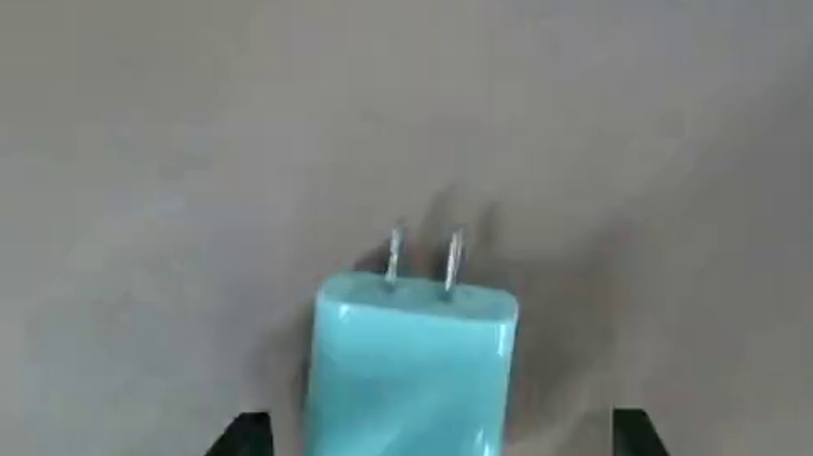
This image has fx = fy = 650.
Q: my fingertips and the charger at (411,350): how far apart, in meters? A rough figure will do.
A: 0.04 m
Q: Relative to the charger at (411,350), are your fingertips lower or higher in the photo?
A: lower
